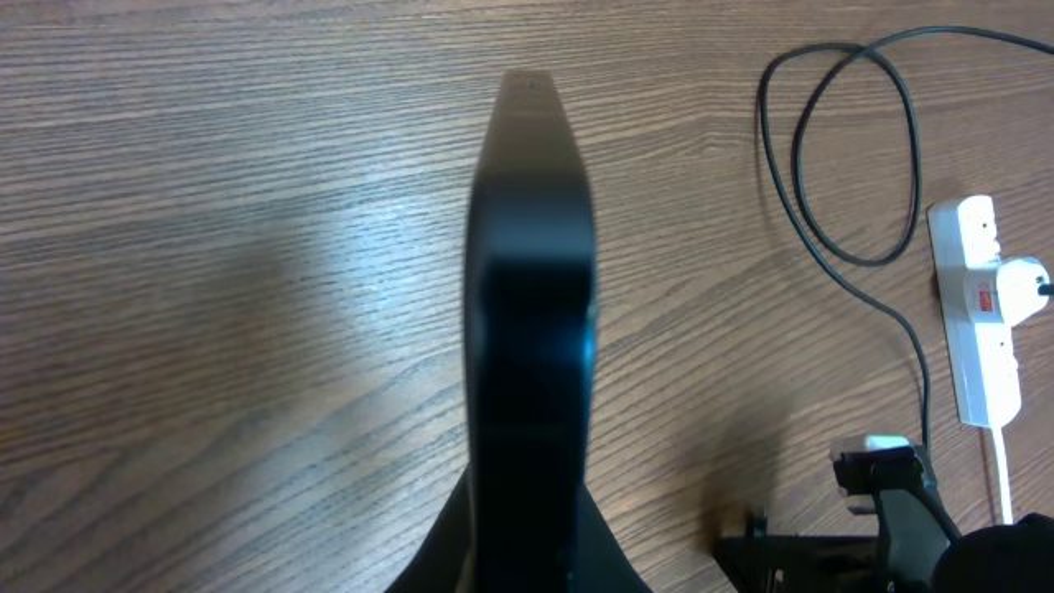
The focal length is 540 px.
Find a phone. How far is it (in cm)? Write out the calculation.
Location: (527, 297)
Opposite edges: (465, 331), (592, 331)
Apparent span = 592 - 465 = 127 px
Real span ≈ 1.1 cm
Distance = focal length × real span / apparent span = 540 × 1.1 / 127 = 4.7 cm
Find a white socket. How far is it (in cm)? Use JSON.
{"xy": [972, 313], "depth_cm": 44.4}
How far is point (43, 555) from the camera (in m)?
0.212
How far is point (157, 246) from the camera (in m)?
0.228
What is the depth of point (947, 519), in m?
0.278
